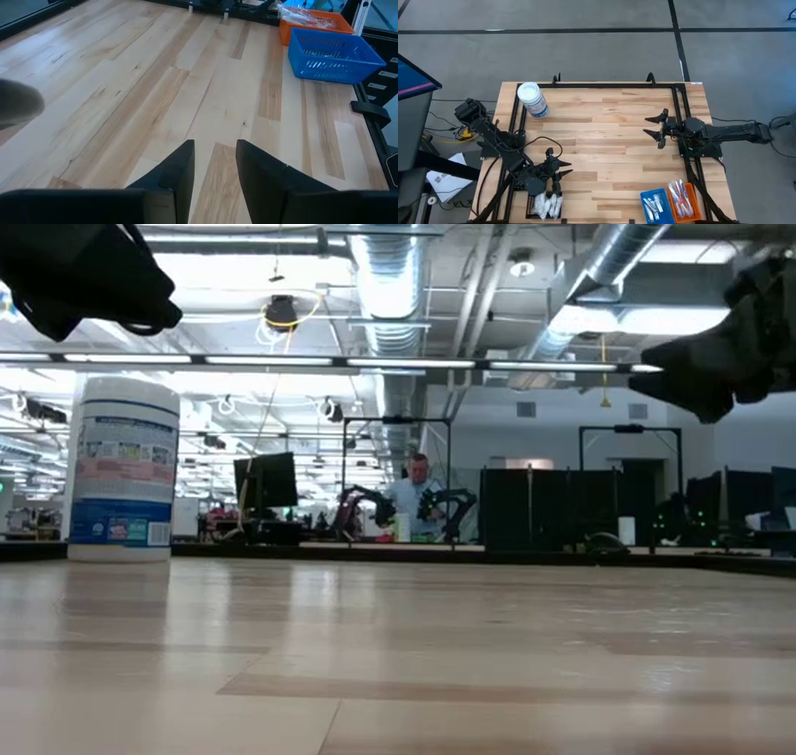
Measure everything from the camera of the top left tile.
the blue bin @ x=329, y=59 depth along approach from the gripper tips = 0.283 meters
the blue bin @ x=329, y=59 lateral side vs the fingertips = right
